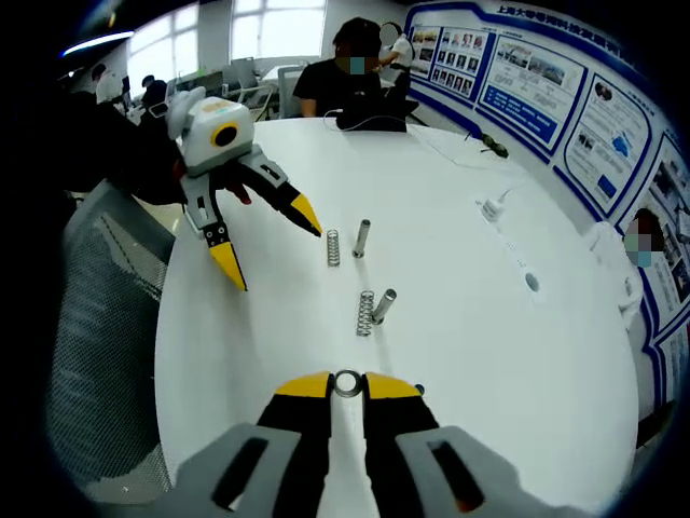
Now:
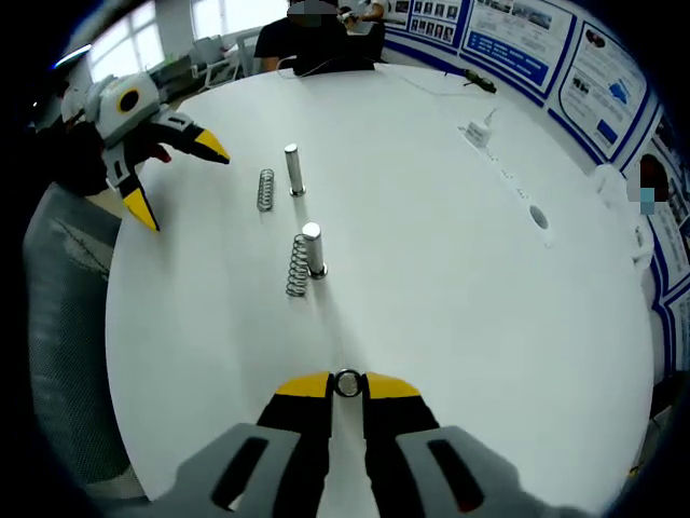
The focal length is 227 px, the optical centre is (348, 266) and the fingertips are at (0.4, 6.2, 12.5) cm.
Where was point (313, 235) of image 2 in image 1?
[392, 298]
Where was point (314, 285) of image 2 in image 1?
[374, 329]
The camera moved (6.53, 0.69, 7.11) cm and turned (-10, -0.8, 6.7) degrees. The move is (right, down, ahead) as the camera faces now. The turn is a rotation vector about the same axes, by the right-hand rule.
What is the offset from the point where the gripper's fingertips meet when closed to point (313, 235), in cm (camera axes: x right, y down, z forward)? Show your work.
Same point in image 1: (392, 298)
Lens distortion: small
Corrected for the turn = (392, 298) rotated by (10, 0.8, -6.7) degrees = (396, 253)
Parallax in x = 396 - 313 = 83 px
Pixels from centre = 396 - 348 = 48 px
Depth = (focal length · move right - pixels from centre · move ahead) / parallax = (227 · 6.53 - 48 · 7.11) / 83 = (1482.31 - 341.28) / 83 = 1141.03 / 83 = 13.7 cm
Right of the camera = (x - centre x) · depth / focal length = (313 - 348) · 13.7 / 227 = -2.1 cm
Down from the camera = (y - centre y) · depth / focal length = (235 - 266) · 13.7 / 227 = -1.9 cm
Offset = (right, down, depth) - fingertips = (-2.1, -1.9, 13.7) - (0.4, 6.2, 12.5) = (-2.5, -8.1, 1.2) cm
Between the fingers? no
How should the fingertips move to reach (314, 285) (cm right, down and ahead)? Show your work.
Same point in image 1: (374, 329)
Lens distortion: small
Corrected for the turn = (374, 329) rotated by (10, 0.8, -6.7) degrees = (381, 285)
Parallax in x = 381 - 314 = 67 px
Pixels from centre = 381 - 348 = 33 px
Depth = (focal length · move right - pixels from centre · move ahead) / parallax = (227 · 6.53 - 33 · 7.11) / 67 = (1482.31 - 234.63) / 67 = 1247.68 / 67 = 18.6 cm
Right of the camera = (x - centre x) · depth / focal length = (314 - 348) · 18.6 / 227 = -2.8 cm
Down from the camera = (y - centre y) · depth / focal length = (285 - 266) · 18.6 / 227 = 1.6 cm
Offset = (right, down, depth) - fingertips = (-2.8, 1.6, 18.6) - (0.4, 6.2, 12.5) = (-3.2, -4.6, 6.1) cm
Between the fingers? no
